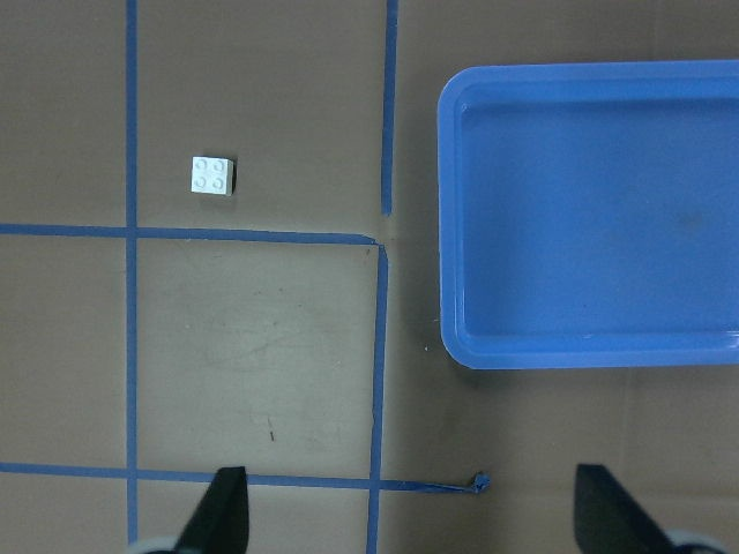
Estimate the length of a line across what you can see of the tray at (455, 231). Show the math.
Actual span ≈ 26.4 cm
Edges: (587, 63), (592, 367)
Span in the image = √((592 - 587)² + (367 - 63)²) = 304 px
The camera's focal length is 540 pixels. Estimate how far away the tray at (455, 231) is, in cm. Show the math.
Depth = focal length × actual span / span in the image = 540 × 26.4 / 304 = 46.9 cm
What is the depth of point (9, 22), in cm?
49.7
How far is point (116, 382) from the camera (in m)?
0.52
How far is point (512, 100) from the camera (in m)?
0.49
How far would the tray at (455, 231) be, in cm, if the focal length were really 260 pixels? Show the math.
Depth = focal length × actual span / span in the image = 260 × 26.4 / 304 = 22.6 cm
